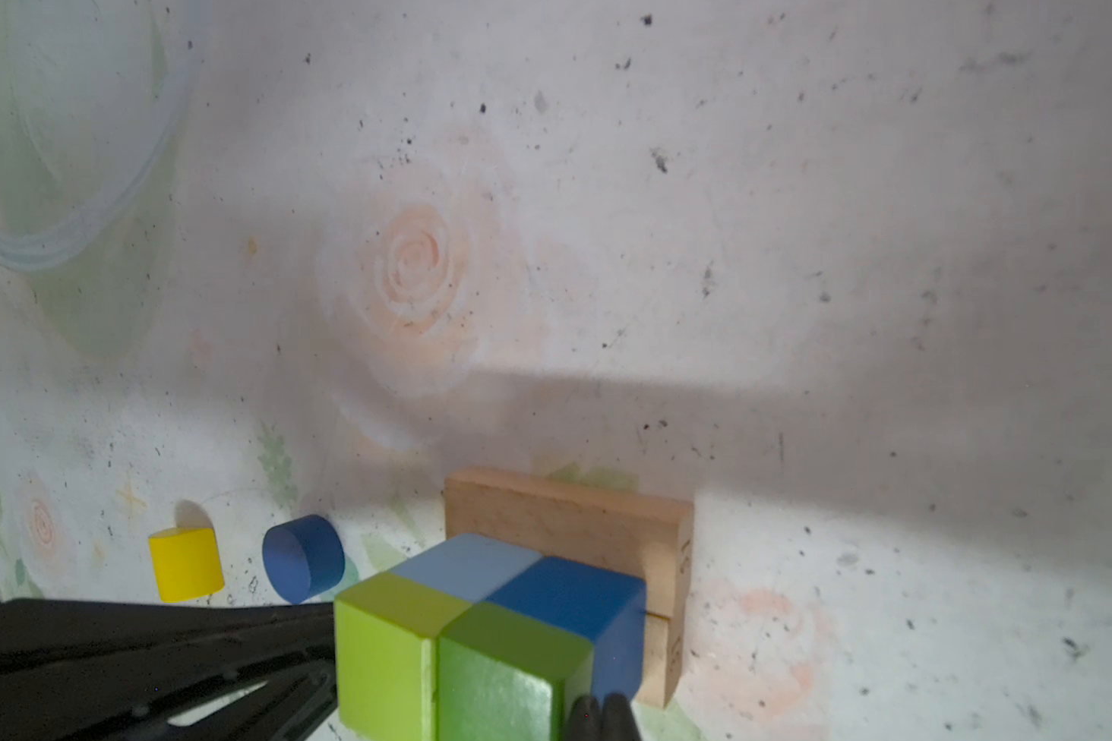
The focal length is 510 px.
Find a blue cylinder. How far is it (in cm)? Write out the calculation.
Location: (303, 559)
Opposite edges: (267, 572), (341, 543)
Size in the image = √((341 - 267)² + (572 - 543)²) = 79 px
True size ≈ 3.0 cm
Distance from the camera = focal length × true size / size in the image = 510 × 3.0 / 79 = 19.4 cm
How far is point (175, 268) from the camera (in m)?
0.230
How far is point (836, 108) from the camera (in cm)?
11.0
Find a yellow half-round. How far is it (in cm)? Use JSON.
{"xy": [185, 563], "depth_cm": 24.3}
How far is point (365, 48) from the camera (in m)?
0.164
